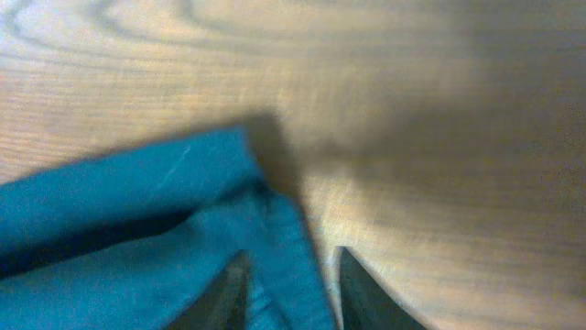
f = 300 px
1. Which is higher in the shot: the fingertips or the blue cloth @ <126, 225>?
the blue cloth @ <126, 225>
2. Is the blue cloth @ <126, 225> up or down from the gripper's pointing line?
down
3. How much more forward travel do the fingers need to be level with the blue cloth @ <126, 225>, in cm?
9.8 cm
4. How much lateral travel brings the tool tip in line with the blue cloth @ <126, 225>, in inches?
4.5 in left
